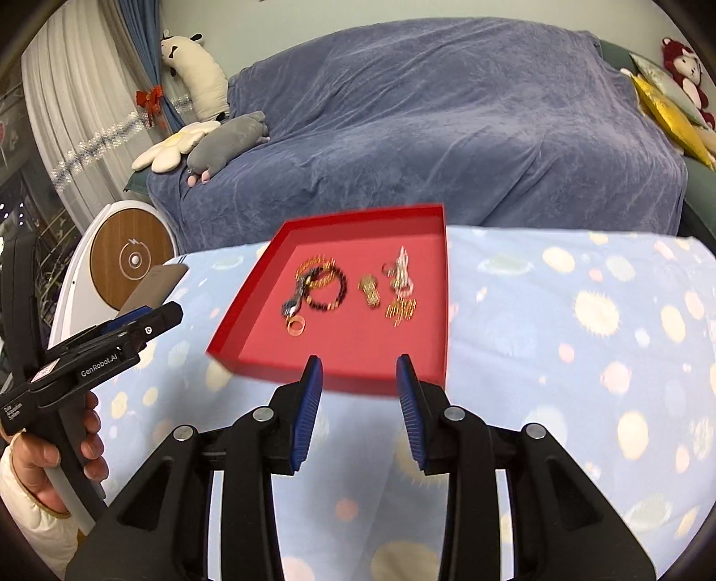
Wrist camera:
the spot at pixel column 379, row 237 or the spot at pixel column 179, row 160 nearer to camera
The spot at pixel column 379, row 237 is nearer.
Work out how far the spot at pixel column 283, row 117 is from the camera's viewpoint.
That's 45.6 in.
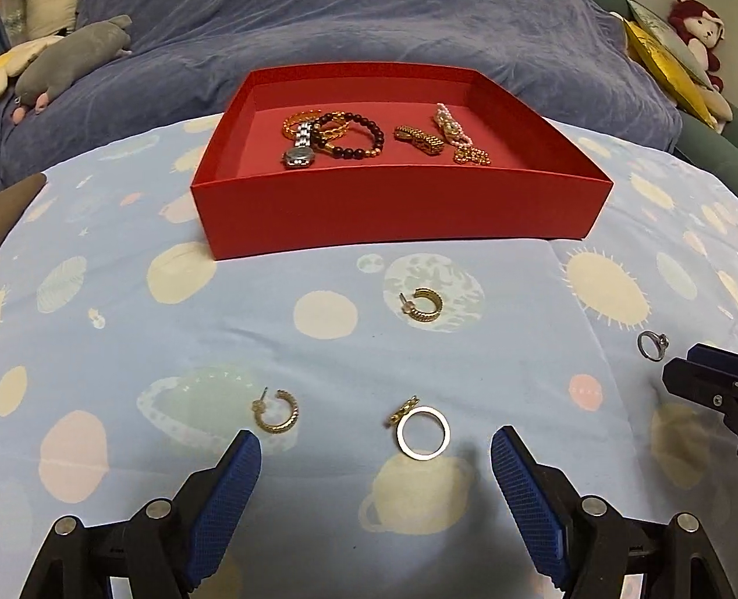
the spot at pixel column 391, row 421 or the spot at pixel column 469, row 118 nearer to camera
The spot at pixel column 391, row 421 is nearer.
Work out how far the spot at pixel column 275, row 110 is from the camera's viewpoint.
That's 13.1 in.
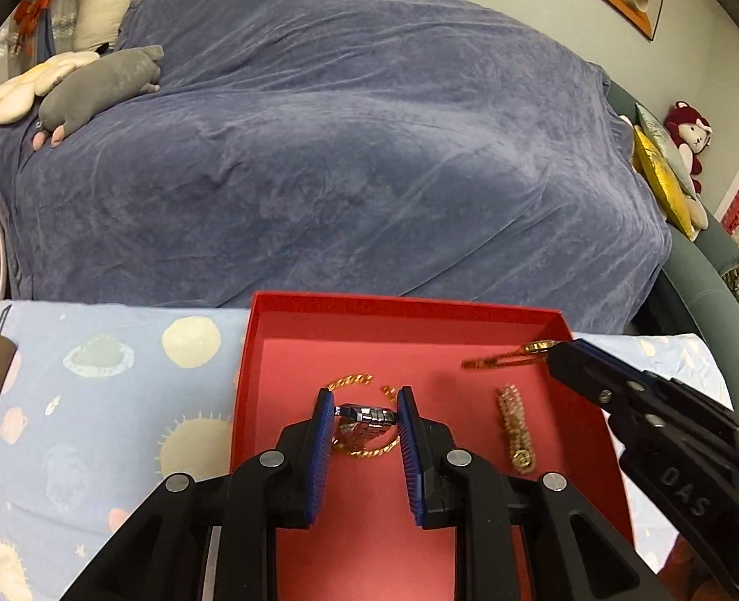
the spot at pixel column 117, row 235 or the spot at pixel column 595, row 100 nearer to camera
The spot at pixel column 117, row 235 is nearer.
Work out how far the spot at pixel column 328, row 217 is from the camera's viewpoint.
That's 24.1 in.
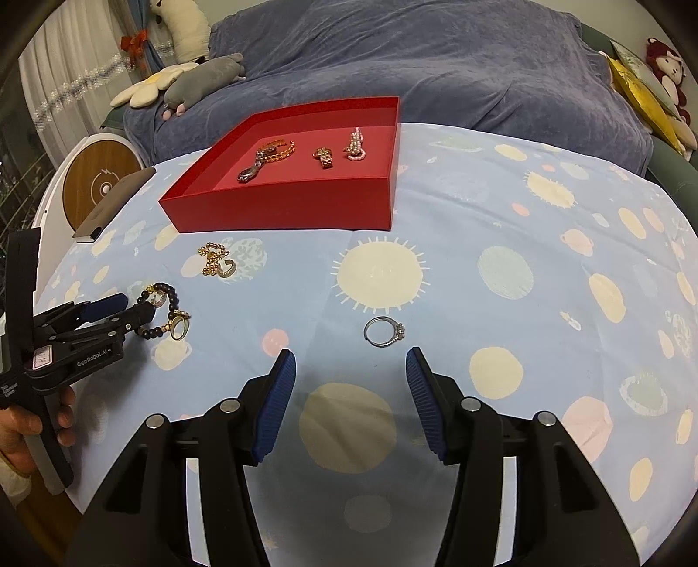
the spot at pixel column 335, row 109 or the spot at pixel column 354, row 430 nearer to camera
The spot at pixel column 354, row 430 is nearer.
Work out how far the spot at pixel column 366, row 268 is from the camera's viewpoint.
That's 7.6 in.
